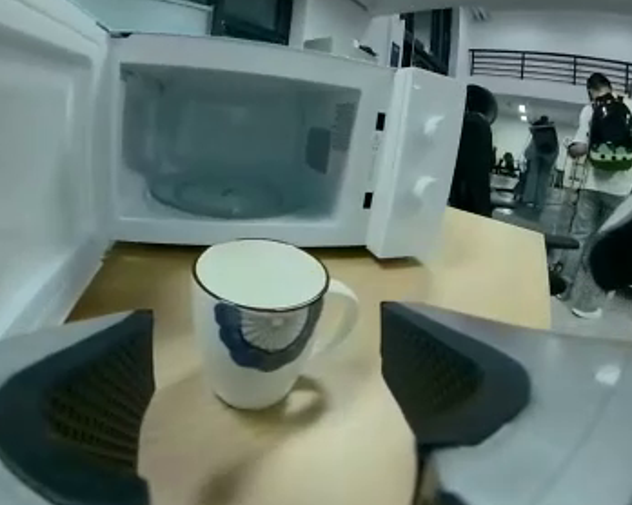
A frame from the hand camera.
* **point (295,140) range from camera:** 52.6 cm
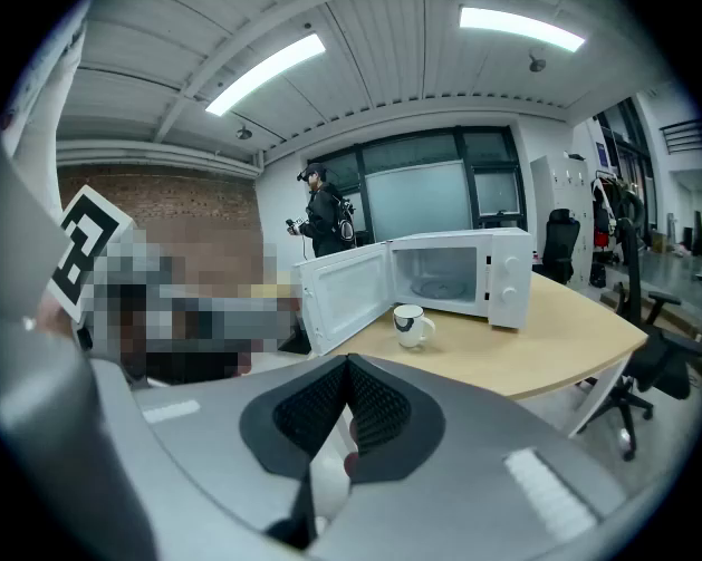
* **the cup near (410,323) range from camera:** 38.3 cm
